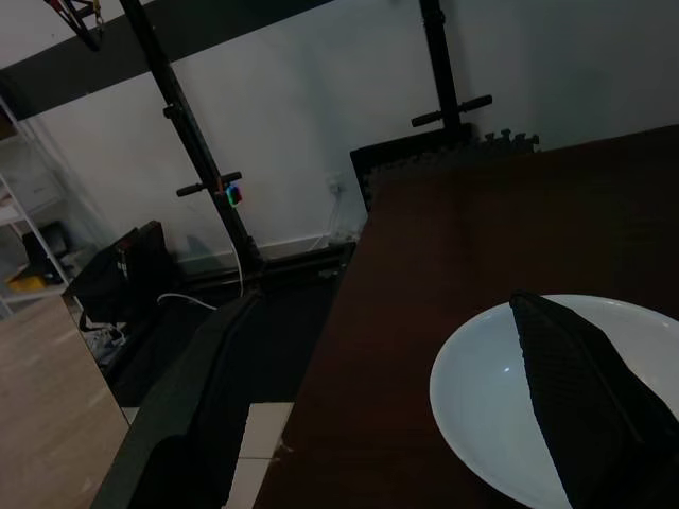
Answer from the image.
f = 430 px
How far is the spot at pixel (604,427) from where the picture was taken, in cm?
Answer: 7.1 cm
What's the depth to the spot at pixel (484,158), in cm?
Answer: 125.6 cm
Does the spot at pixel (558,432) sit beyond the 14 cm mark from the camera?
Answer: Nope
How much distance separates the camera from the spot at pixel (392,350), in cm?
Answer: 34.8 cm
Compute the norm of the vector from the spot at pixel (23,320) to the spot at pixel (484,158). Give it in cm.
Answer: 113.9 cm
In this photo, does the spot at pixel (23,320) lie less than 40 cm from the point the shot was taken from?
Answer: Nope
